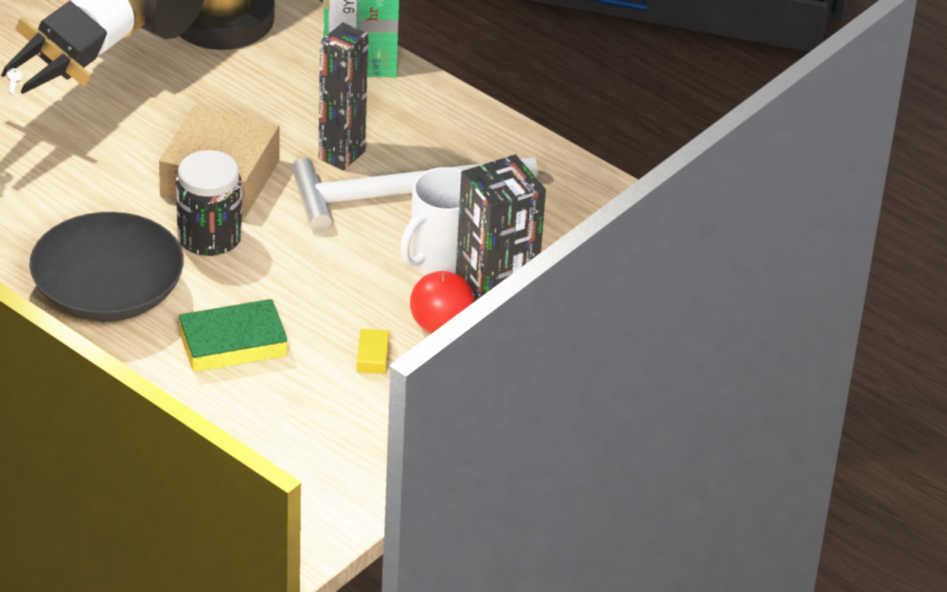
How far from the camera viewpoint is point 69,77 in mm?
3692

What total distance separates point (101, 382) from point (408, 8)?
236.3cm

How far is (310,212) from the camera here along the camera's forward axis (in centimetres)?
364.9

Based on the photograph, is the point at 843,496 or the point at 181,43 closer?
the point at 181,43

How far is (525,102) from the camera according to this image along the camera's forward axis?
527.4 centimetres

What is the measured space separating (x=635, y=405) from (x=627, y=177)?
1.897 ft

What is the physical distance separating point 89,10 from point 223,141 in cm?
22.7

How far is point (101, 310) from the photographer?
3529 millimetres

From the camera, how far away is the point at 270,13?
3.928 m

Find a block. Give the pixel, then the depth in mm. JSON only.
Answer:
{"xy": [373, 351], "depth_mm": 3478}

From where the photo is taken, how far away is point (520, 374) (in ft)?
9.845

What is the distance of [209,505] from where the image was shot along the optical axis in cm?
317.4

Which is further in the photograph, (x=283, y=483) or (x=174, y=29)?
(x=174, y=29)

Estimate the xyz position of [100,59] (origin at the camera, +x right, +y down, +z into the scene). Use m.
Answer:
(-0.475, -0.301, 3.889)

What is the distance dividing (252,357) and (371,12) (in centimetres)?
56.0

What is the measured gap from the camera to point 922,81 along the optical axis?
17.620 feet

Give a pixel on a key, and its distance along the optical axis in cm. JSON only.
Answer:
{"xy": [14, 78], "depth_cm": 362.7}

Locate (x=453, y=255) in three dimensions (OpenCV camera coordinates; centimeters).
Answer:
(-2.3, -4.7, 358.2)

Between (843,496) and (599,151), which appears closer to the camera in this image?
(843,496)
